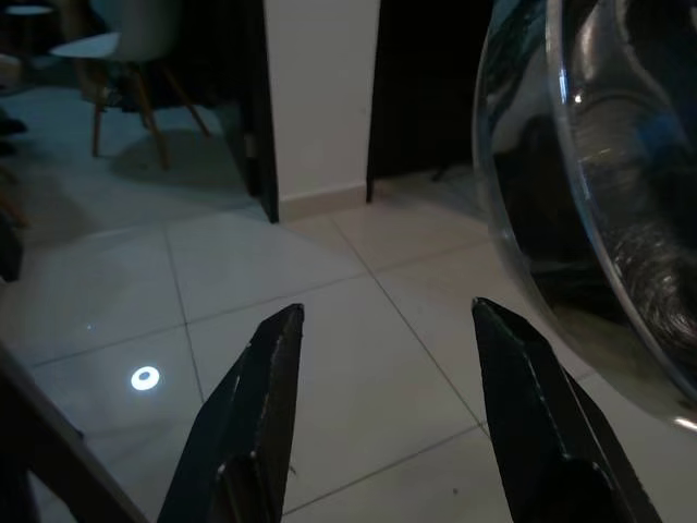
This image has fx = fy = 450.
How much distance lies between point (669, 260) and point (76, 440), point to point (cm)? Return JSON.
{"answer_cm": 55.1}

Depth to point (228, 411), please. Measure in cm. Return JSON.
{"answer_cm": 7.2}

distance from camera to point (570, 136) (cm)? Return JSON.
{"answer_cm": 9.7}

